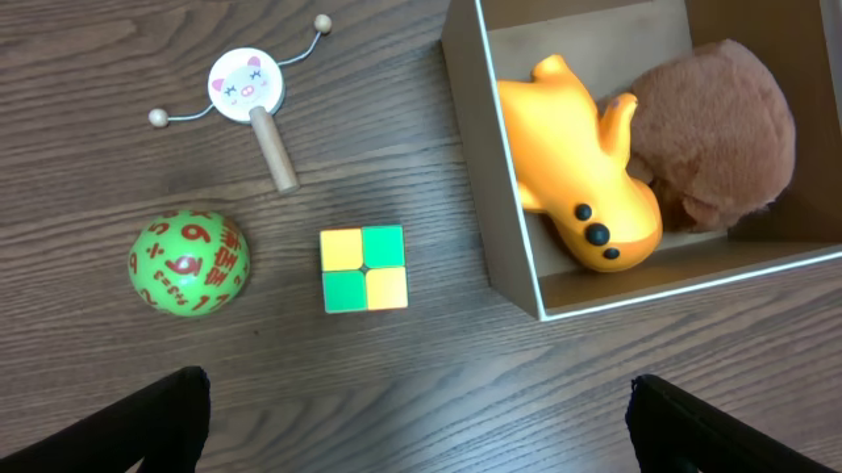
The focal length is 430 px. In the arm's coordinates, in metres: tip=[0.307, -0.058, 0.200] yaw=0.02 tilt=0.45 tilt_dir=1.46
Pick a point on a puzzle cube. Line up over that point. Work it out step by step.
Puzzle cube: at (363, 268)
Where the gripper would land: (403, 290)
Offset right in the image ≈ -0.024 m
Offset up in the image ≈ 0.012 m
Image right, in the arm's axes = (cos(yaw), sin(yaw)) = (cos(0.02), sin(0.02)) = (1.000, 0.020)
Image up, in the arm's axes = (-sin(yaw), cos(yaw)) = (-0.020, 1.000)
Move = offset right · image right + offset up · image up = -0.024 · (1.000, 0.020) + 0.012 · (-0.020, 1.000) = (-0.024, 0.012) m
Target = tip + move = (0.307, -0.058) + (-0.024, 0.012) = (0.283, -0.046) m
Length of the move = √((-0.024)² + 0.012²) = 0.027 m
Lined up before moving (within 0.02 m)? 0.027 ≥ 0.02, so no
